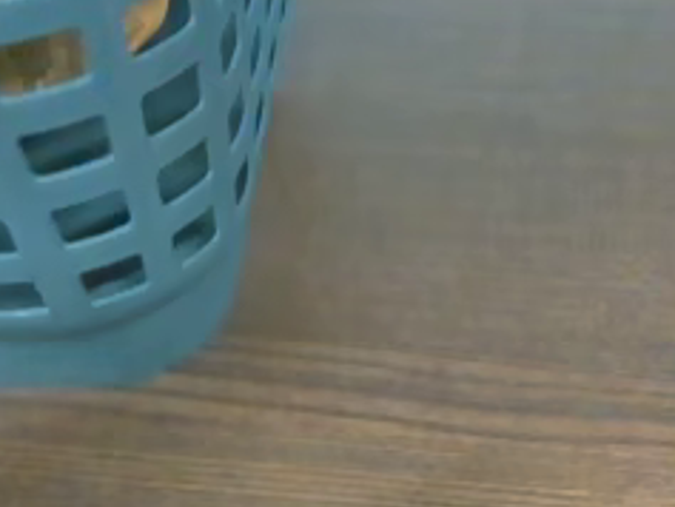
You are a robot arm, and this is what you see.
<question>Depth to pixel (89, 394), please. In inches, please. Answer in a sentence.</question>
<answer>Its depth is about 11.5 inches.</answer>
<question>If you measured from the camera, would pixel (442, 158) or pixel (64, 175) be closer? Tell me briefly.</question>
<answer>Should be pixel (64, 175).</answer>
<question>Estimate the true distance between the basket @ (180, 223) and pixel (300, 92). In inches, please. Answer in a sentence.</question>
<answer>They're about 6.2 inches apart.</answer>
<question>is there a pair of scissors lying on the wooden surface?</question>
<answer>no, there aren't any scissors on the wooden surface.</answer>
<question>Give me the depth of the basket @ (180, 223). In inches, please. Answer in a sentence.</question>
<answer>Its depth is about 10.4 inches.</answer>
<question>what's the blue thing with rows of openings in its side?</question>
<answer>a plastic basket</answer>
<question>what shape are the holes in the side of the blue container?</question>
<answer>roughly rectangular</answer>
